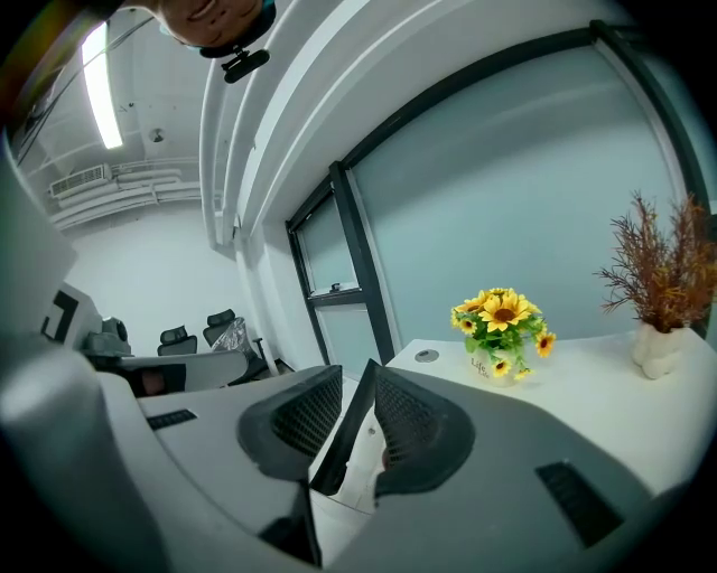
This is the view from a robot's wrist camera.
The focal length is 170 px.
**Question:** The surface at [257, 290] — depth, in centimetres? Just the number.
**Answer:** 202.9

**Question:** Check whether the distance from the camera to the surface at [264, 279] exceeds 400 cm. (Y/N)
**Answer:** N

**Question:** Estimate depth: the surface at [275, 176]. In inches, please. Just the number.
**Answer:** 45.6

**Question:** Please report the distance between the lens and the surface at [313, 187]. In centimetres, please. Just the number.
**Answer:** 118.0

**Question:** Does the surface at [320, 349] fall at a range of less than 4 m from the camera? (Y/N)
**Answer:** Y

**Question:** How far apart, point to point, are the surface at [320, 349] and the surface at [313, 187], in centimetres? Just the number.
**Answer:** 158.7

